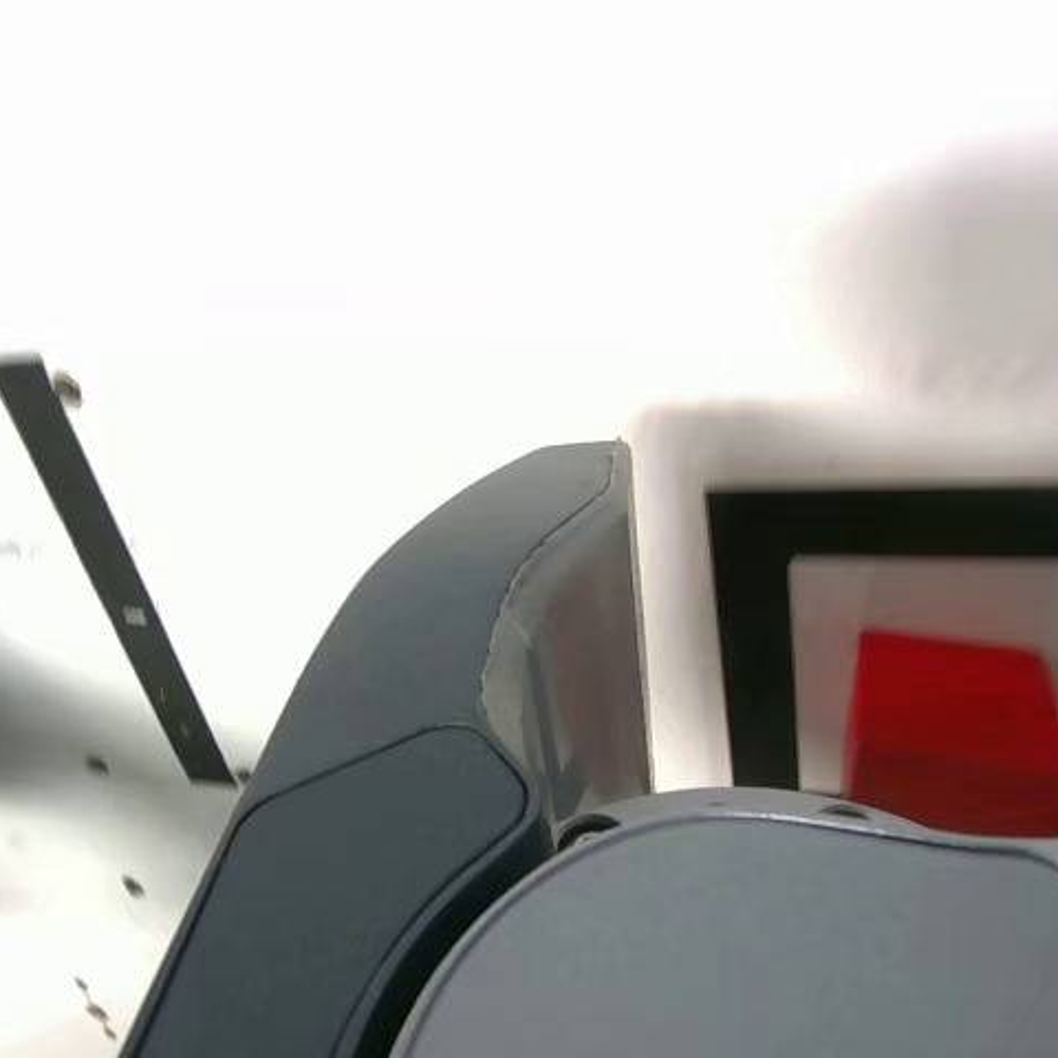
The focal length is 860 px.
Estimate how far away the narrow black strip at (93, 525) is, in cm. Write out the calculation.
Real size: about 14.8 cm
Endpoints: (10, 355), (219, 783)
Apparent size = sqrt((219 - 10)^2 + (783 - 355)^2) = 476 px
Depth = focal length * real size / apparent size = 860 * 14.8 / 476 = 26.7 cm
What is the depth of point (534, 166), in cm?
16.8
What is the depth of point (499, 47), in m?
0.160
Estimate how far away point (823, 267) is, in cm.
16.4
